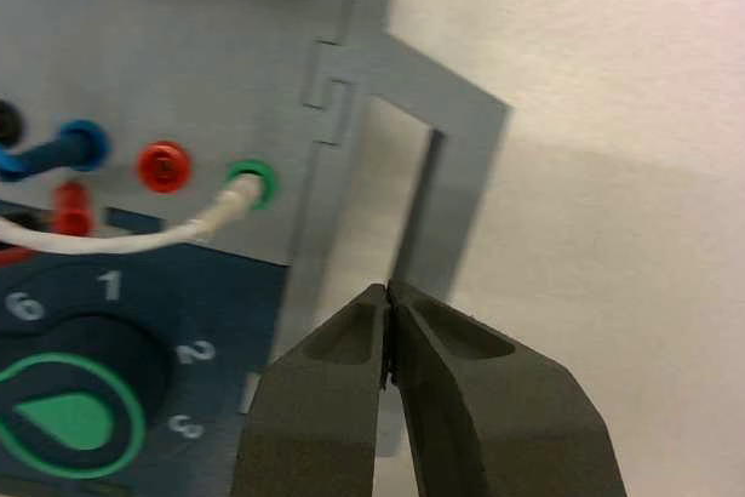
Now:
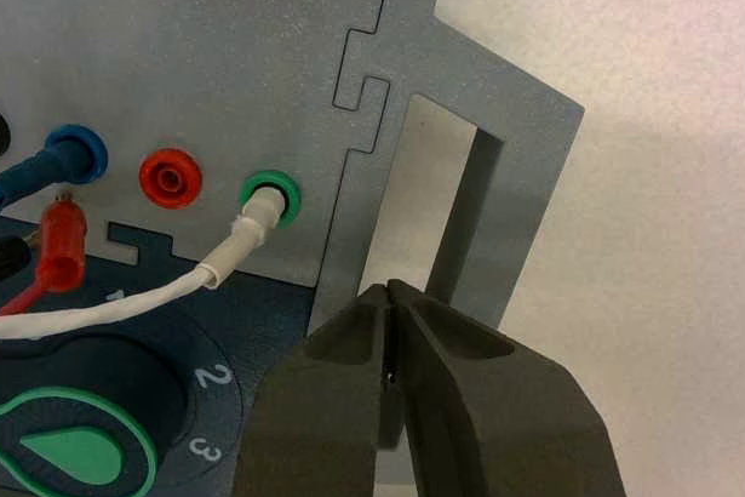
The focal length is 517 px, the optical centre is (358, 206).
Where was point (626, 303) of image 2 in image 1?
[576, 305]
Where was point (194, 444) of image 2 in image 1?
[175, 421]
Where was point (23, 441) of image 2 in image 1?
[18, 408]
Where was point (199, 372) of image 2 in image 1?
[183, 349]
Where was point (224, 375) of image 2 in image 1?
[206, 350]
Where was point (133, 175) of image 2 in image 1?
[131, 163]
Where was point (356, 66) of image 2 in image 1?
[324, 71]
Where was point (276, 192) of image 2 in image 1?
[256, 177]
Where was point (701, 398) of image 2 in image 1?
[649, 395]
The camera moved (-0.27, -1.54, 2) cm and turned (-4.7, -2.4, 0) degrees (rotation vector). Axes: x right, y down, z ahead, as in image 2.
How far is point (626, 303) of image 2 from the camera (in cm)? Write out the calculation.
Same point in image 1: (576, 305)
Lens distortion: small
With the camera's turn undone = (576, 305) rotated by (4.7, 2.4, 0) degrees = (599, 263)
Disparity in y = 263 - 303 = -40 px
Pixels from centre = 263 - 206 = 57 px
Depth = (focal length × move down - pixels from centre × move ahead) / disparity = (517 × (-1.54) - 57 × 2) / (-40) = (-796.18 - 114) / (-40) = -910.18 / (-40) = 22.8 cm
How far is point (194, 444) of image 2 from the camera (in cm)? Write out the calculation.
Same point in image 1: (175, 421)
Lens distortion: small
With the camera's turn undone = (175, 421) rotated by (4.7, 2.4, 0) degrees = (204, 370)
Disparity in y = 370 - 444 = -74 px
Pixels from centre = 370 - 206 = 164 px
Depth = (focal length × move down - pixels from centre × move ahead) / disparity = (517 × (-1.54) - 164 × 2) / (-74) = (-796.18 - 328) / (-74) = -1124.18 / (-74) = 15.2 cm
